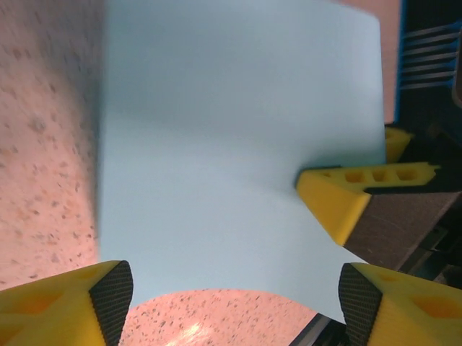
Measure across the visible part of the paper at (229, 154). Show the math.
True size ≈ 16.0 cm
Edges: (101, 148), (380, 163)
Apparent size = √((380 - 101)² + (163 - 148)²) = 279 px
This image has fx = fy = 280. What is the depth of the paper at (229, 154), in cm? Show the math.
Distance = focal length × true size / apparent size = 280 × 16.0 / 279 = 16.1 cm
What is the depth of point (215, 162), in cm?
16.5
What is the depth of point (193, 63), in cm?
15.1
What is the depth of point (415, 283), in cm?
7.3
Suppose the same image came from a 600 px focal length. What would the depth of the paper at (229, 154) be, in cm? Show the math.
Distance = focal length × true size / apparent size = 600 × 16.0 / 279 = 34.4 cm
